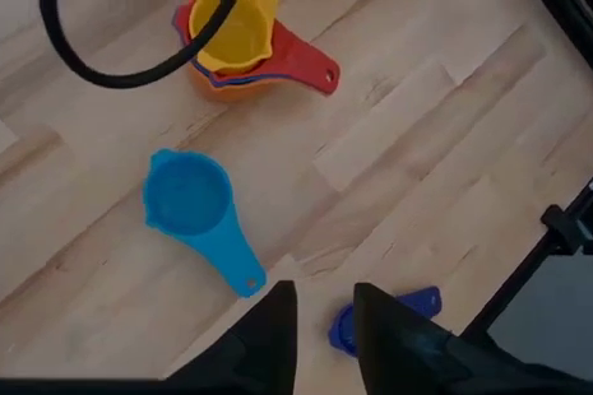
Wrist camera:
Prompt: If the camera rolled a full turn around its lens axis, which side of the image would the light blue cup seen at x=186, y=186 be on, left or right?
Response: left

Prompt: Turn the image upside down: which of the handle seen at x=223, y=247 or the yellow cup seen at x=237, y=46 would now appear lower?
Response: the yellow cup

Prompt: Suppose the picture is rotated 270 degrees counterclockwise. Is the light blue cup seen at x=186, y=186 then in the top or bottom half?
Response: top

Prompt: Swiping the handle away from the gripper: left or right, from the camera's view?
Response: left

